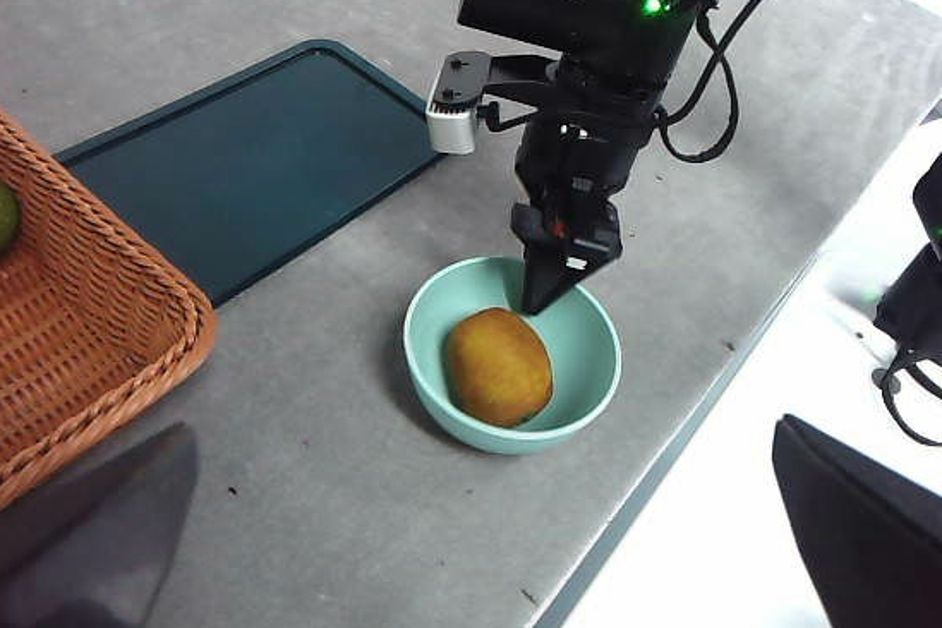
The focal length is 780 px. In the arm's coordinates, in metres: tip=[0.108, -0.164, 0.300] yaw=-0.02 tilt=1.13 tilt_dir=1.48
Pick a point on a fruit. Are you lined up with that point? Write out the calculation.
Fruit: at (500, 364)
Going straight down, the gripper lands: below the image
Gap right in the image ≈ 0.039 m
Gap up in the image ≈ 0.188 m
Image right, in the arm's axes = (cos(yaw), sin(yaw)) = (cos(-0.02), sin(-0.02)) = (1.000, -0.020)
Image up, in the arm's axes = (-sin(yaw), cos(yaw)) = (0.020, 1.000)
Move = gap right × image right + gap up × image up = 0.039 × (1.000, -0.020) + 0.188 × (0.020, 1.000) = (0.043, 0.187) m
New position = tip + move = (0.108, -0.164) + (0.043, 0.187) = (0.151, 0.023) m
Length of the move = √(0.043² + 0.187²) = 0.192 m
Lined up (within 0.02 m)? 0.192 ≥ 0.02, so no
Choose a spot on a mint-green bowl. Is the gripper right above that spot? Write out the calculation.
Mint-green bowl: at (575, 330)
Going straight down, the gripper lands: below the image
Gap right in the image ≈ 0.087 m
Gap up in the image ≈ 0.223 m
Image right, in the arm's axes = (cos(yaw), sin(yaw)) = (cos(-0.02), sin(-0.02)) = (1.000, -0.020)
Image up, in the arm's axes = (-sin(yaw), cos(yaw)) = (0.020, 1.000)
Move = gap right × image right + gap up × image up = 0.087 × (1.000, -0.020) + 0.223 × (0.020, 1.000) = (0.091, 0.221) m
New position = tip + move = (0.108, -0.164) + (0.091, 0.221) = (0.199, 0.057) m
Length of the move = √(0.091² + 0.221²) = 0.239 m
Lined up (within 0.02 m)? 0.239 ≥ 0.02, so no
